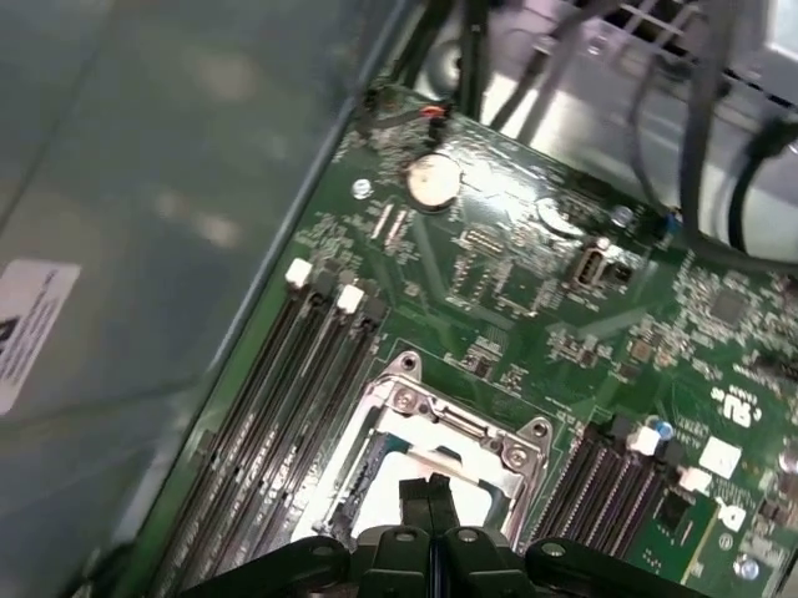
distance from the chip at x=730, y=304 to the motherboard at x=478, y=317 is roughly 4 inches
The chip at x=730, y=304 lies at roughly 7 inches from the camera.
